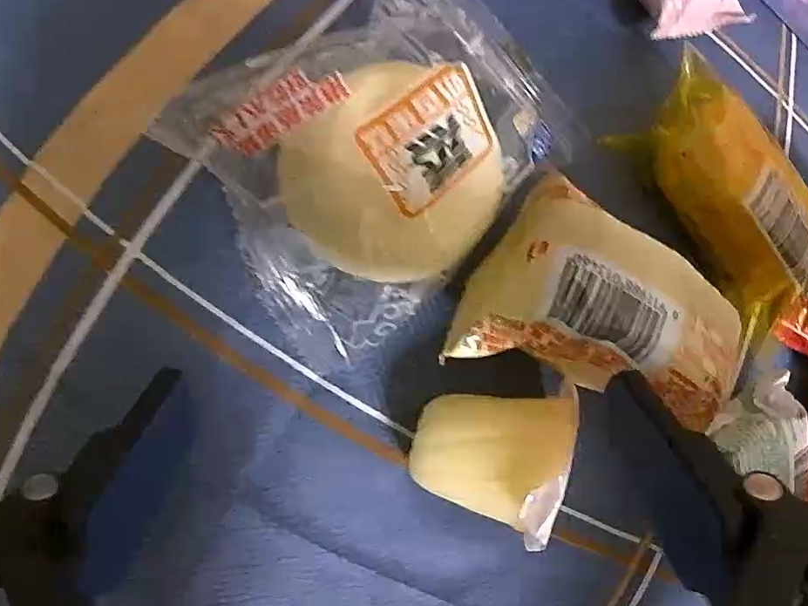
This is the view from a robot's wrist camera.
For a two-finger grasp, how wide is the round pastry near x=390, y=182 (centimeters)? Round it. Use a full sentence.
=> Measured across, the round pastry near x=390, y=182 comes to 5 cm.
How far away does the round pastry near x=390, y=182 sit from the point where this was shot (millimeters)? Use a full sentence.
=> In camera coordinates, the round pastry near x=390, y=182 has a depth of 117 mm.
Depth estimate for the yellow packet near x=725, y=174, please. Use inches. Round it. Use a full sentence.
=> Along the camera's viewing axis, the yellow packet near x=725, y=174 is 6 in out.
